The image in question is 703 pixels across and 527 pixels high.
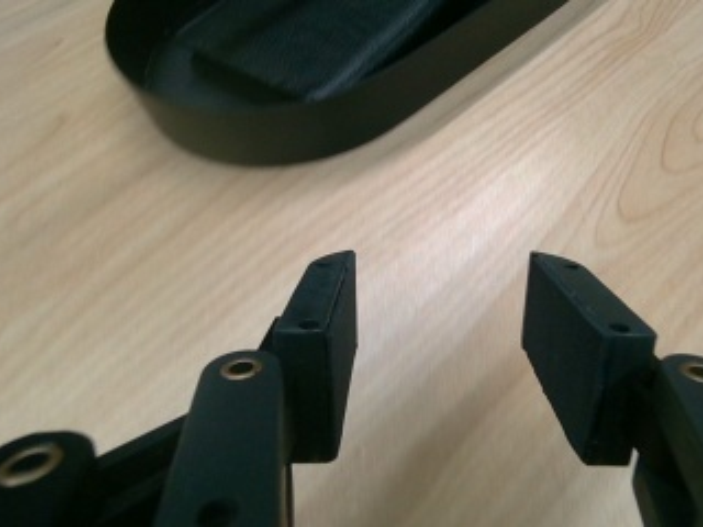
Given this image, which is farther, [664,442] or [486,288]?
[486,288]

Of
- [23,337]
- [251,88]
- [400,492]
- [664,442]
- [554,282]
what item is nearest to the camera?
[664,442]

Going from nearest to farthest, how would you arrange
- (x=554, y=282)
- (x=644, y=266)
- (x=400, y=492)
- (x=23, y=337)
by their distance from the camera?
(x=554, y=282) < (x=400, y=492) < (x=644, y=266) < (x=23, y=337)

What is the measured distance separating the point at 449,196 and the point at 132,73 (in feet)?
0.505

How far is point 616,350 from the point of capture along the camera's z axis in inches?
2.70

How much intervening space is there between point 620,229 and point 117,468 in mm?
160

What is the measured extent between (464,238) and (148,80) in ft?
0.563

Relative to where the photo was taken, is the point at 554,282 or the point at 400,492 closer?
the point at 554,282

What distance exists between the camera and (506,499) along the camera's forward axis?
0.407 feet

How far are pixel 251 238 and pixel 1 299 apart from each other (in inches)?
3.74

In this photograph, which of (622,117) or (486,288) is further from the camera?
(622,117)

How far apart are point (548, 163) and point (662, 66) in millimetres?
77

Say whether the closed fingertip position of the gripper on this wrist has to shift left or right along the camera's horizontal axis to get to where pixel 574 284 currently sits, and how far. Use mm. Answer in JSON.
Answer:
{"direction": "right", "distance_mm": 21}

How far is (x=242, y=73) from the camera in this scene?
0.223 metres

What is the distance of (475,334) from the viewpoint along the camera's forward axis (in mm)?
149

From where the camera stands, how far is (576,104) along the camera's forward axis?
19.2 centimetres

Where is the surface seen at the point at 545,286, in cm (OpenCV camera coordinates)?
(3.8, 0.5, 9.0)

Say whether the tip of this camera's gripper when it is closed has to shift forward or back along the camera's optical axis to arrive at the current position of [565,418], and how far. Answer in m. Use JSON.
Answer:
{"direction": "back", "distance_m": 0.029}

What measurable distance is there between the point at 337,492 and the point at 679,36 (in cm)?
23.7

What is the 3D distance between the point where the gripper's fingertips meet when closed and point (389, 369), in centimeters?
4.5

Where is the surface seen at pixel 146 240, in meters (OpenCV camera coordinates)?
(-0.079, -0.009, 0.192)

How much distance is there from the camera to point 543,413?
0.437 ft

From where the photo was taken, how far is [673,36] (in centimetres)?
20.3

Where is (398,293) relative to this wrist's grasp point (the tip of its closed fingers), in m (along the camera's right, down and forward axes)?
(-0.004, 0.002, 0.049)

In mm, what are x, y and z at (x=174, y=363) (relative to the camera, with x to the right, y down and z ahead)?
(-58, 33, 162)

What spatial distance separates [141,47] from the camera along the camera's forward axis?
0.235m

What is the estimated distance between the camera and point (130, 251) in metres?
0.190
